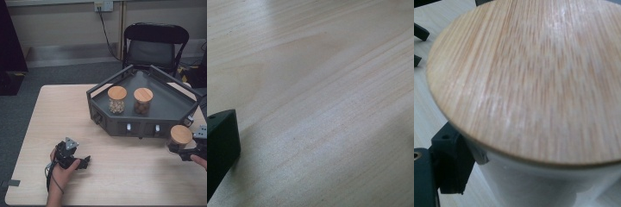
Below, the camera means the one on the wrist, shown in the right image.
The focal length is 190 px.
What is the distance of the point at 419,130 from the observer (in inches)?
9.56

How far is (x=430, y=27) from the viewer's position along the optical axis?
441mm

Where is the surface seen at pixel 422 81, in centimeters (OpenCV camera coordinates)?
(-15.4, -3.6, 31.0)

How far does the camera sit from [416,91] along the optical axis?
0.970 ft

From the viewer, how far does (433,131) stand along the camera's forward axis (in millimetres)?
241

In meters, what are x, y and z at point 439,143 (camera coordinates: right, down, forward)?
(-0.029, 0.015, 0.071)

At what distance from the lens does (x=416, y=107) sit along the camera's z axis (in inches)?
10.70

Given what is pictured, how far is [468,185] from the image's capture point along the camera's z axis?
19.2 cm

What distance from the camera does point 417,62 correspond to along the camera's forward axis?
1.084 ft

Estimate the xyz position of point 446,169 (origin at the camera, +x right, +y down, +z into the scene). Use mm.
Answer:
(-27, 25, 72)

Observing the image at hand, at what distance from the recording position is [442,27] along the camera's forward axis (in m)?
0.443

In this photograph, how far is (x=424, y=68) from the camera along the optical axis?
33.5 centimetres
